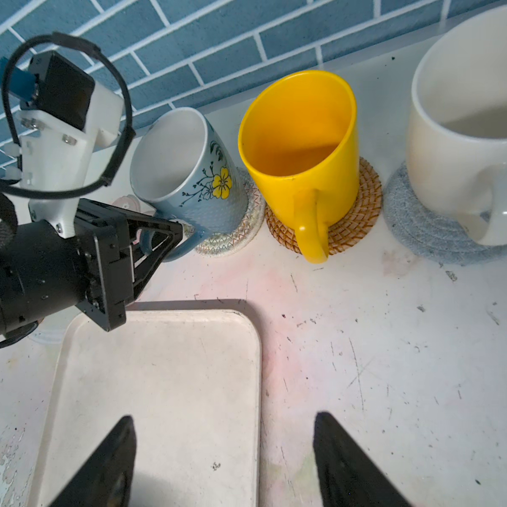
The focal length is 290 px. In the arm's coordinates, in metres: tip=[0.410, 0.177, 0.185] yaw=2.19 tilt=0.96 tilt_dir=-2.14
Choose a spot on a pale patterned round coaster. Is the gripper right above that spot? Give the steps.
Pale patterned round coaster: pixel (241, 229)
Where the gripper would land: (314, 406)
Gap right in the image ~ -0.052 m
Gap up in the image ~ 0.161 m
Image right, in the arm's axes = (cos(yaw), sin(yaw)) = (cos(2.19), sin(2.19)) = (-0.580, 0.814)
Image up, in the arm's axes = (-sin(yaw), cos(yaw)) = (-0.814, -0.580)
Move = gap right * image right + gap up * image up = -0.052 * (-0.580, 0.814) + 0.161 * (-0.814, -0.580) = (-0.101, -0.136) m
New position = tip + move = (0.410, 0.177) + (-0.101, -0.136) = (0.309, 0.041) m
Distance to move = sqrt((-0.101)**2 + (-0.136)**2) = 0.169 m
Lined up (within 0.02 m)? 0.169 >= 0.02, so no
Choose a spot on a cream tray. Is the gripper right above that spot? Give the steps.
Cream tray: pixel (159, 386)
Where the gripper would land: (314, 406)
Gap right in the image ~ -0.156 m
Gap up in the image ~ 0.015 m
Image right, in the arm's axes = (cos(yaw), sin(yaw)) = (cos(2.19), sin(2.19)) = (-0.580, 0.814)
Image up, in the arm's axes = (-sin(yaw), cos(yaw)) = (-0.814, -0.580)
Move = gap right * image right + gap up * image up = -0.156 * (-0.580, 0.814) + 0.015 * (-0.814, -0.580) = (0.078, -0.136) m
New position = tip + move = (0.410, 0.177) + (0.078, -0.136) = (0.488, 0.041) m
Distance to move = sqrt(0.078**2 + (-0.136)**2) = 0.157 m
Lined up (within 0.02 m)? 0.157 >= 0.02, so no
